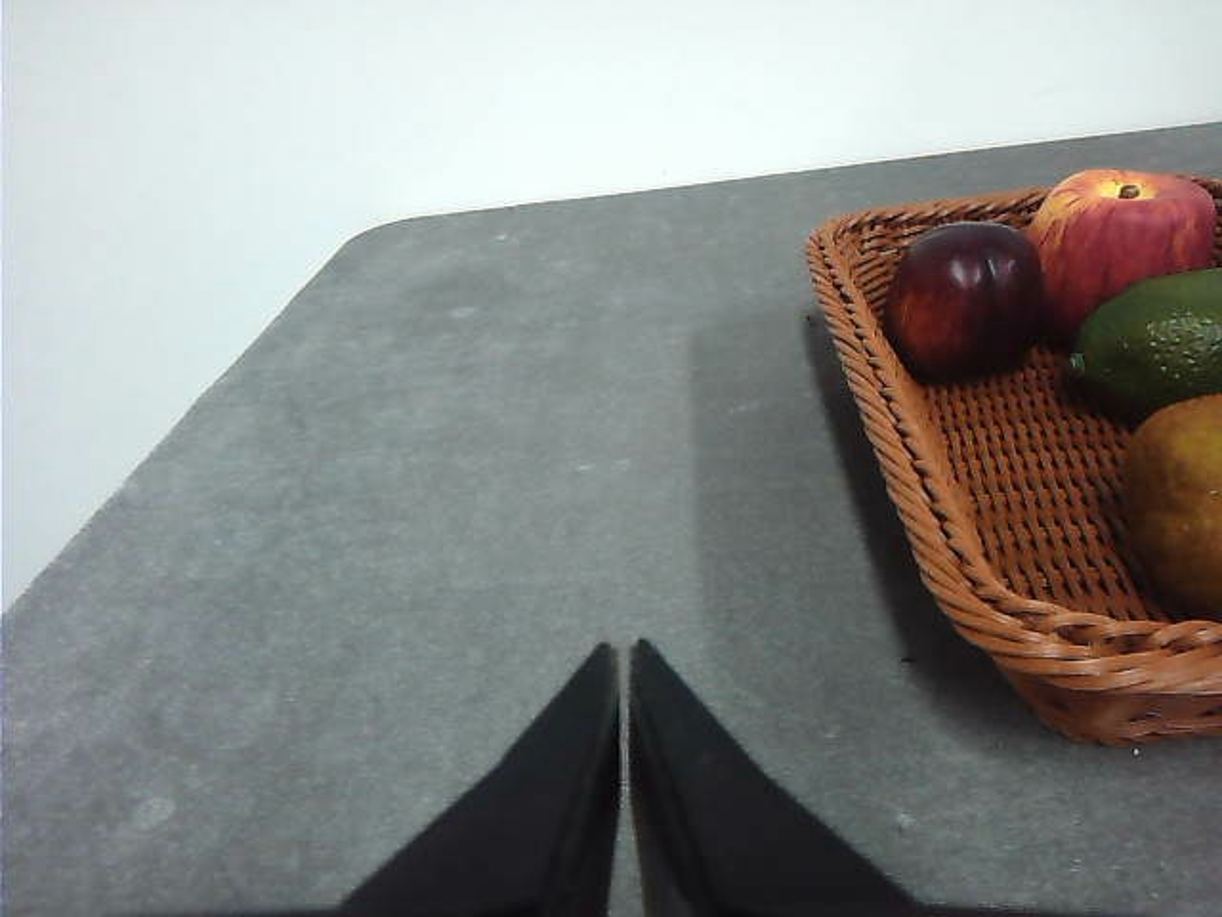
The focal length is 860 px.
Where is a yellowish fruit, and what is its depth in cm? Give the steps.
Position in the image: (1175, 501)
Edges: (1171, 405), (1171, 604)
Size in pixels = 604 − 405 = 199 px
True size ≈ 5.7 cm
Depth = focal length × true size / size in pixels = 860 × 5.7 / 199 = 24.6 cm
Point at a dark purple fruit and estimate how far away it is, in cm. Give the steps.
Position in the image: (965, 291)
Edges: (952, 225), (973, 378)
Size in pixels = √((973 − 952)² + (378 − 225)²) = 154 px
True size ≈ 6.3 cm
Depth = focal length × true size / size in pixels = 860 × 6.3 / 154 = 35.2 cm
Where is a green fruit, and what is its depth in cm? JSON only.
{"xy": [1159, 342], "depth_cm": 30.4}
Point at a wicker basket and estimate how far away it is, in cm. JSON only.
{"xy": [917, 440], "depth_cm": 25.8}
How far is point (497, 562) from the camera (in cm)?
32.9
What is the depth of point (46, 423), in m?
0.818
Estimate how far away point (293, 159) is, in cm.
69.6
